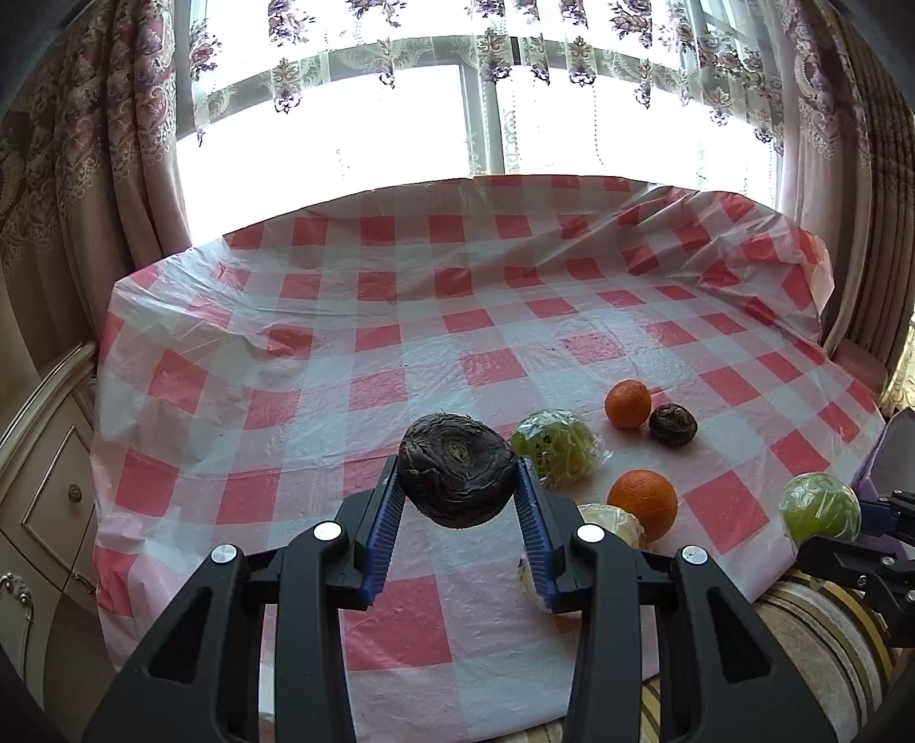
Is the dark fruit near (456, 468) narrow enough for the robot's fingers, which open to 25 mm?
no
To reach the red-and-white checked plastic cloth near (268, 362), which way would the green fruit near (557, 439) need to slide across the image, right or left?
left
The green fruit near (557, 439) is staying where it is; to get the red-and-white checked plastic cloth near (268, 362) there, must it go farther from the camera or closer to it?
closer
The red-and-white checked plastic cloth near (268, 362) doesn't move. Which way, right or left, does the dark fruit near (456, 468) need to travel in the image to reach it?
left
If the gripper picked up the red-and-white checked plastic cloth near (268, 362), would it bring it closer to the camera or farther from the camera to place it at the dark fruit near (456, 468)?
closer
